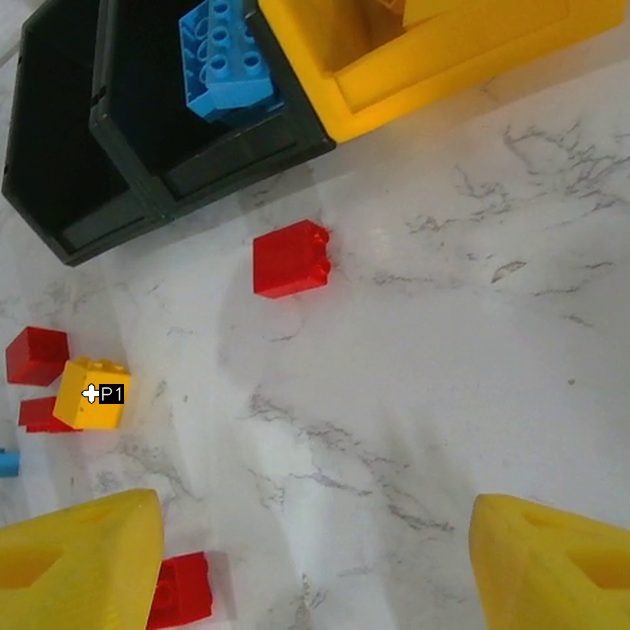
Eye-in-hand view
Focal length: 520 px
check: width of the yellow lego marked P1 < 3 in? yes
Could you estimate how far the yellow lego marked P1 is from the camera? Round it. 13 in
